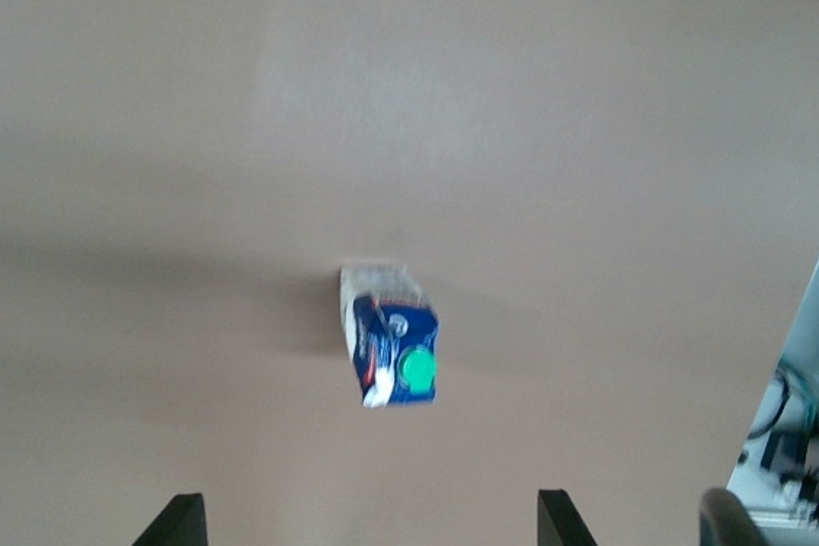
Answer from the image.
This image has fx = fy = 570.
The green cap at (x=416, y=361) is approximately 0.031 metres in width.
From where the picture was taken, the green cap at (x=416, y=361) is about 0.471 metres away.
